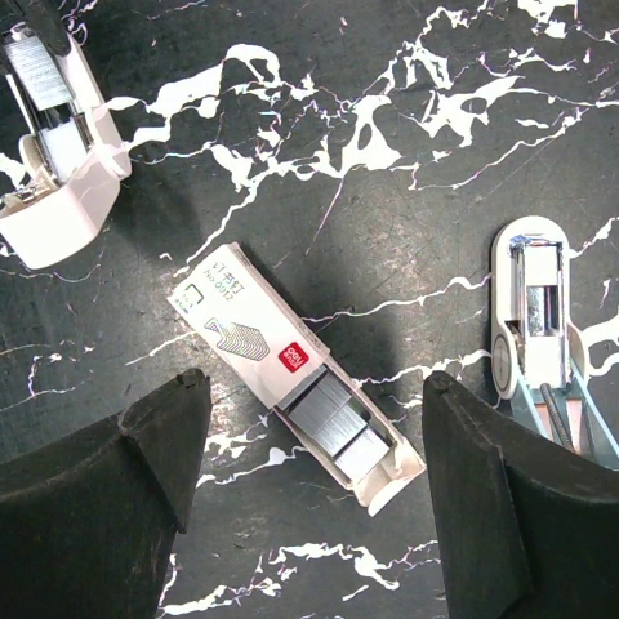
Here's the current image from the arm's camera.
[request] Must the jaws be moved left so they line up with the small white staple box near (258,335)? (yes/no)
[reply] Yes.
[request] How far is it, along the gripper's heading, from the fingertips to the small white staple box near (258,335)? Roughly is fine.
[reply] 4 cm.
